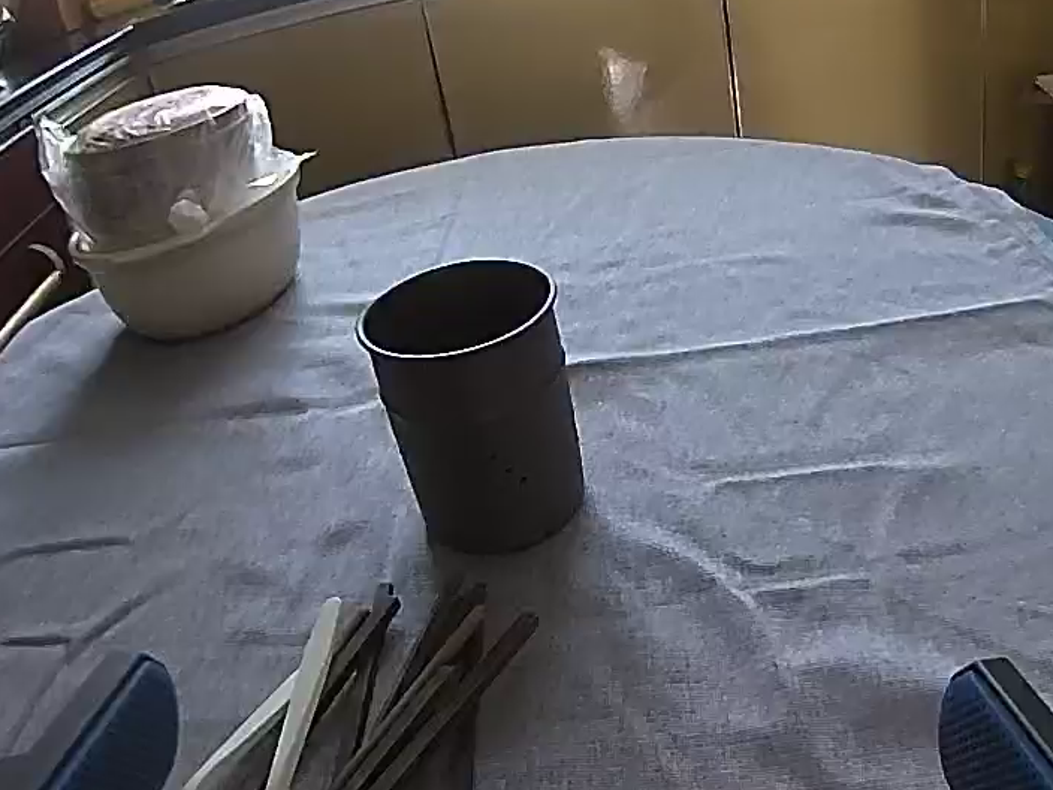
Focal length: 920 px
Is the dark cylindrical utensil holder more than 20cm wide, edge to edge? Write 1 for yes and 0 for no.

0

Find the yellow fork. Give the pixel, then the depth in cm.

can't see any yellow fork

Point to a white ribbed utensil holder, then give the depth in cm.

not in frame

